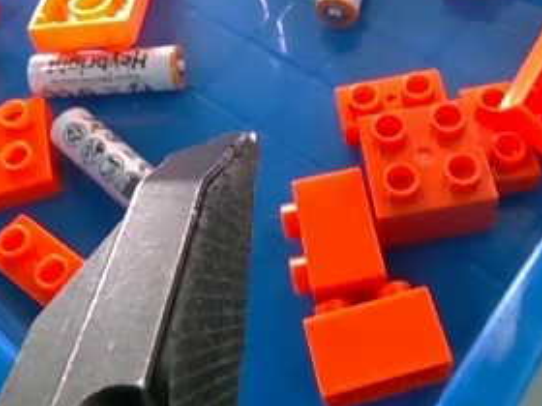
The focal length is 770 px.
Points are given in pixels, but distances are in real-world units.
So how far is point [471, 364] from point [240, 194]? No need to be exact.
It comes to 7 cm.
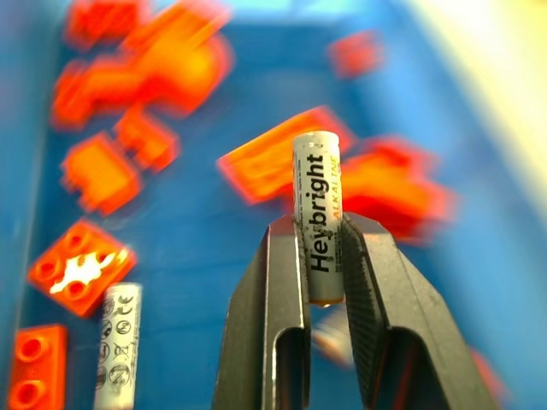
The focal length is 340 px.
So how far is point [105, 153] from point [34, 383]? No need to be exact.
It comes to 10 cm.
